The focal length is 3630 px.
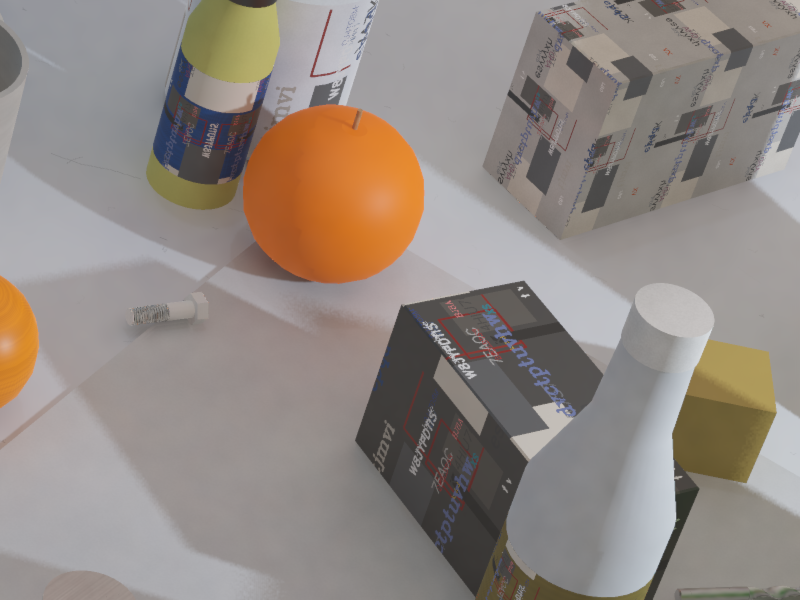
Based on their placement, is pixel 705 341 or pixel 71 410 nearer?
pixel 705 341

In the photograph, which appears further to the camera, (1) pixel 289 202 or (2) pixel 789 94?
(2) pixel 789 94

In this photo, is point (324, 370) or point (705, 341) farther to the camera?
point (324, 370)

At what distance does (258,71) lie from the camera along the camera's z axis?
1628mm

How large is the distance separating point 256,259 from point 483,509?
0.694 ft

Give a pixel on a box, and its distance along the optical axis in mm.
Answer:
[646, 106], 1697 mm

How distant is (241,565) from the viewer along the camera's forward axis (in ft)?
4.89

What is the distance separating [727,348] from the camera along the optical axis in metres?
1.62

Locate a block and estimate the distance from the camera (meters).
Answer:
[725, 412], 1.592 meters

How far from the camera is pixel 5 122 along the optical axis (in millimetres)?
1562

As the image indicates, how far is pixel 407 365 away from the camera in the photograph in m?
1.52

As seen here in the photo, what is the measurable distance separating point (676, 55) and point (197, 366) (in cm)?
28.7

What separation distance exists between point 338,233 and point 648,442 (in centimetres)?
31.0

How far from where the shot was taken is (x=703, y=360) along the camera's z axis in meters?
1.61

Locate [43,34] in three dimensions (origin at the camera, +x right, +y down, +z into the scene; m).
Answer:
(-0.171, -0.128, 1.745)

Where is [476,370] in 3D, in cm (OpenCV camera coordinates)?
(3.2, 2.9, 150.0)

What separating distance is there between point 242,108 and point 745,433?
0.883ft

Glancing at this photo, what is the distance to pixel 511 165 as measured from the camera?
173.8 cm

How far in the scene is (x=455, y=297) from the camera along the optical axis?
153.4 cm
